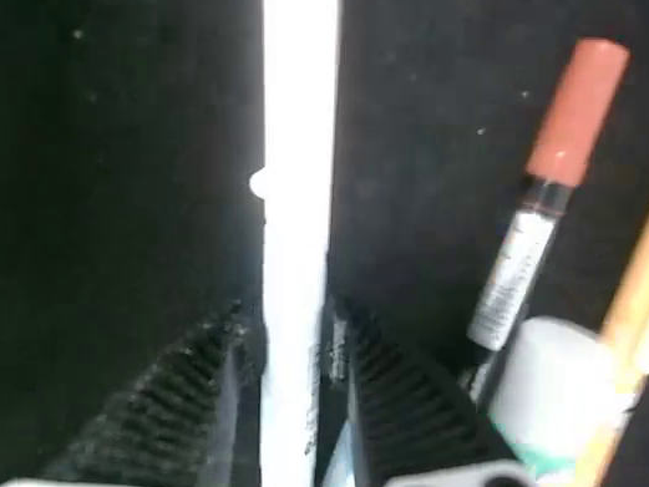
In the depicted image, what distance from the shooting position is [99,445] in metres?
0.090

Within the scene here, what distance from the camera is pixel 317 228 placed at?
11.2 centimetres

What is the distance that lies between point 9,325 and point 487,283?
0.353 feet

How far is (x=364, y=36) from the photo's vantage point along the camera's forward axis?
105 mm

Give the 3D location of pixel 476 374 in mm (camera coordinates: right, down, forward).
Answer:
(34, 29, 123)

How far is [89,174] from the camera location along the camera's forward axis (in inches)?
4.65

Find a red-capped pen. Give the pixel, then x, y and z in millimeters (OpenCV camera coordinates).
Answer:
(561, 170), at (46, -14, 107)

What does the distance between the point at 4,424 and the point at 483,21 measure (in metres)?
0.142

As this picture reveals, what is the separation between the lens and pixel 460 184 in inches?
4.42

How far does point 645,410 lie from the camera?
0.133 metres

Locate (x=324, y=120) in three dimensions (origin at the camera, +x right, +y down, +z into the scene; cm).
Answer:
(0.0, -2.3, 10.3)

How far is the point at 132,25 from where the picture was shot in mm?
108

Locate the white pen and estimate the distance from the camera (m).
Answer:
(300,132), 0.102 m

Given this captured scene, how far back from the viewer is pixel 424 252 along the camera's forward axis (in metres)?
0.118

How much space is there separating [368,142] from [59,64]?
0.062 metres

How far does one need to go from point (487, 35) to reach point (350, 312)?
6.2cm
